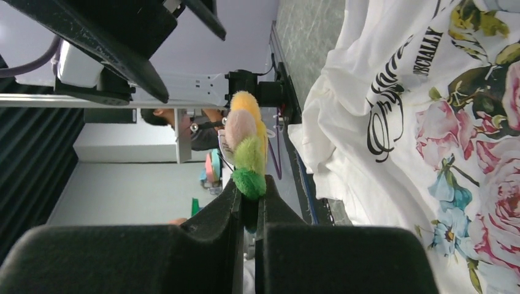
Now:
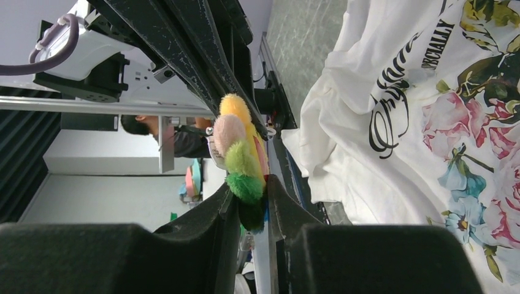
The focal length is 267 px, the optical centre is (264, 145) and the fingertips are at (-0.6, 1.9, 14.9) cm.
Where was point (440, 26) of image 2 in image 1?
[429, 34]
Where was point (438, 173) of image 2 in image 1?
[429, 182]
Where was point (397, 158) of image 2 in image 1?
[392, 162]
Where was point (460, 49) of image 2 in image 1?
[450, 57]
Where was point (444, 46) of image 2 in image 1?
[434, 54]
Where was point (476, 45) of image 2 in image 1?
[467, 53]
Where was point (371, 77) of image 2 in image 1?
[368, 79]
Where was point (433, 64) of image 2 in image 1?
[424, 71]
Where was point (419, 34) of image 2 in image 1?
[411, 40]
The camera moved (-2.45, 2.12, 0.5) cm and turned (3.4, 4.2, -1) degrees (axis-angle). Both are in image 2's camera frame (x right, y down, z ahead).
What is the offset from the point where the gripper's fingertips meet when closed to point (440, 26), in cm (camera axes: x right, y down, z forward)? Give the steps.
In image 1: (429, 34)
Lens distortion: small
Corrected for the turn = (429, 34) rotated by (-3.4, -4.2, 1) degrees = (402, 59)
Shift in x = 402 - 440 = -38 px
Pixels from centre = 402 - 264 = 138 px
Depth = (focal length * move right - pixels from centre * move ahead) / shift = (267 * (-2.45) - 138 * 0.5) / (-38) = (-654.15 - 69) / (-38) = -723.15 / (-38) = 19.0 cm
Right of the camera: about 12.7 cm
Down from the camera: about -8.6 cm
From the fingertips = (right, down, depth) - fingertips = (12.7, -8.6, 19.0) - (-0.6, 1.9, 14.9) = (13.3, -10.5, 4.1) cm
If I closed now, would that point be between the fingertips? no
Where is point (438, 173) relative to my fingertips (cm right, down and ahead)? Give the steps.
In image 1: (429, 182)
Lens distortion: small
Corrected for the turn = (429, 182) rotated by (-3.4, -4.2, 1) degrees = (404, 199)
Shift in x = 404 - 438 = -34 px
Pixels from centre = 404 - 264 = 140 px
Depth = (focal length * move right - pixels from centre * move ahead) / shift = (267 * (-2.45) - 140 * 0.5) / (-34) = (-654.15 - 70) / (-34) = -724.15 / (-34) = 21.3 cm
Right of the camera = (x - centre x) * depth / focal length = (438 - 264) * 21.3 / 267 = 13.9 cm
Down from the camera = (y - centre y) * depth / focal length = (173 - 145) * 21.3 / 267 = 2.2 cm
From the fingertips = (right, down, depth) - fingertips = (13.9, 2.2, 21.3) - (-0.6, 1.9, 14.9) = (14.5, 0.3, 6.4) cm
If I closed now, would that point be between the fingertips? no
